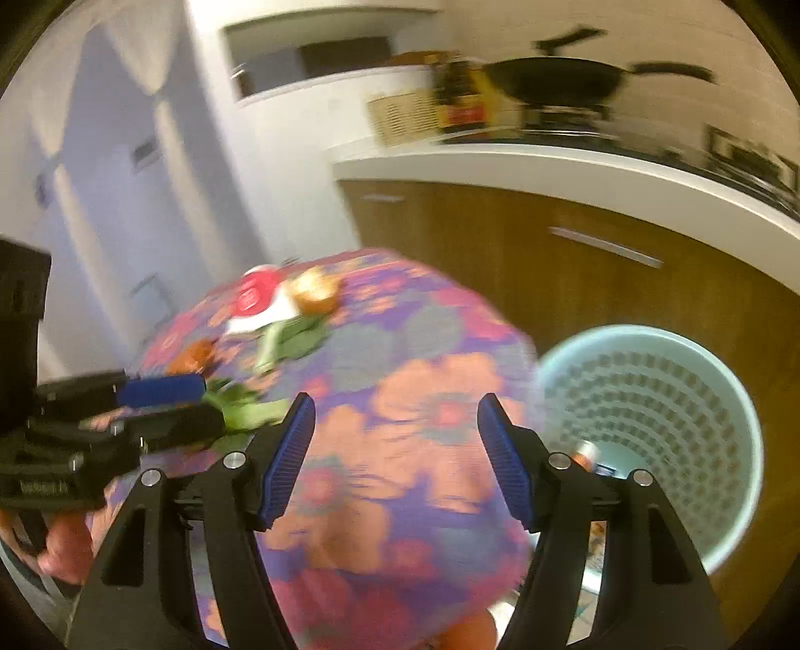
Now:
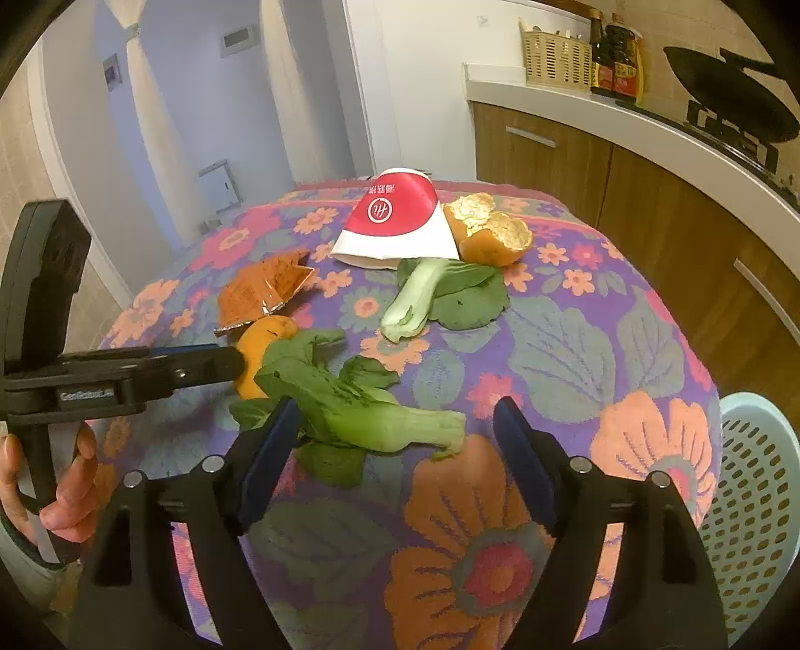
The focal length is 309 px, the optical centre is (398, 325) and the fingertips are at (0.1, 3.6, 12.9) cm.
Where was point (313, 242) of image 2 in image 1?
[221, 330]
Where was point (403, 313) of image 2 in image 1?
[263, 358]
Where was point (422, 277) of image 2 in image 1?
[270, 334]
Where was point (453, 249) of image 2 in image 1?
[294, 311]
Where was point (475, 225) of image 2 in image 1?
[302, 292]
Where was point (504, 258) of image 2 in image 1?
[322, 307]
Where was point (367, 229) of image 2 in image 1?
[243, 314]
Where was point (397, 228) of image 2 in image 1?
[259, 308]
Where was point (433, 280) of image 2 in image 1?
[277, 334]
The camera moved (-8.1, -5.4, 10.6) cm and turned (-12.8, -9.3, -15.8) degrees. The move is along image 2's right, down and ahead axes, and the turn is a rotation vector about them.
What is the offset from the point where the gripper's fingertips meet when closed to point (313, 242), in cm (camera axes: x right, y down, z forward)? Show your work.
Match in image 1: (221, 330)
Lens distortion: too large to triangulate
Depth by eye ≈ 28.7 cm
Right of the camera ≈ -8.3 cm
Down from the camera ≈ -8.1 cm
From the fingertips = (right, down, depth) - fingertips = (-8.3, -8.1, 28.7) - (0.1, 3.6, 12.9) = (-8.4, -11.7, 15.8) cm
Between the fingers? no
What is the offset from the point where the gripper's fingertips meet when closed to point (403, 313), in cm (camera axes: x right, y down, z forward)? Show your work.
Match in image 1: (263, 358)
Lens distortion: too large to triangulate
Depth by eye ≈ 18.4 cm
Right of the camera = (x - centre x) × depth / focal length = (403 - 398) × 18.4 / 309 = 0.3 cm
Down from the camera = (y - centre y) × depth / focal length = (313 - 325) × 18.4 / 309 = -0.7 cm
From the fingertips = (right, down, depth) - fingertips = (0.3, -0.7, 18.4) - (0.1, 3.6, 12.9) = (0.2, -4.3, 5.5) cm
Between the fingers? no
